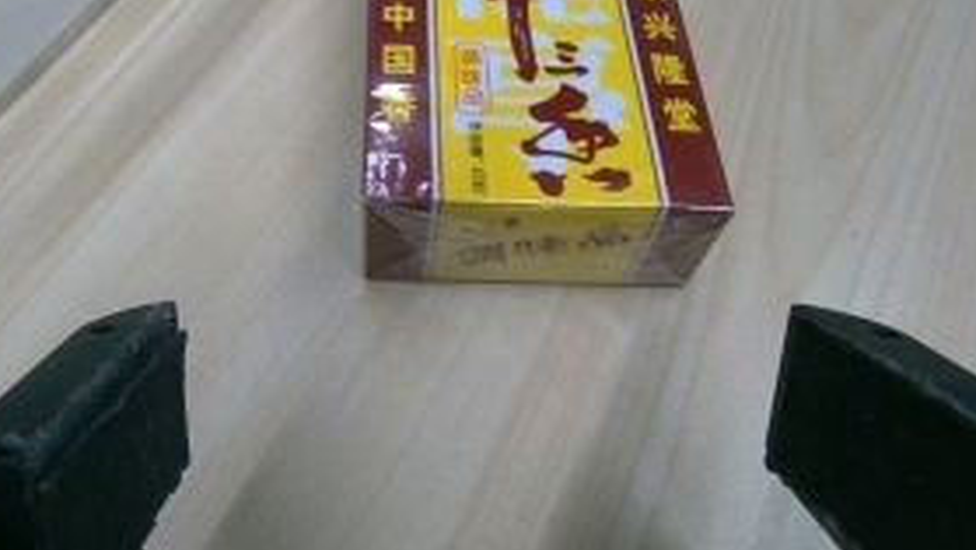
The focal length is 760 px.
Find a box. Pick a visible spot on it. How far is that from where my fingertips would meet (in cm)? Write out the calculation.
Where the fingertips would meet: pixel (477, 348), depth ~ 11.4 cm
Box: pixel (543, 166), depth ~ 12.2 cm
Forward = object depth - fingertip depth = 12.2 - 11.4 = 0.8 cm
Right of the fingertips ~ 1.1 cm
Down from the fingertips ~ -2.9 cm
Total distance = sqrt(forward**2 + right**2 + down**2) = sqrt(0.8**2 + 1.1**2 + (-2.9)**2) = 3.2 cm
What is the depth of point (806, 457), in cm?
8.4
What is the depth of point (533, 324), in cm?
13.6
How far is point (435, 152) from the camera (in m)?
0.122
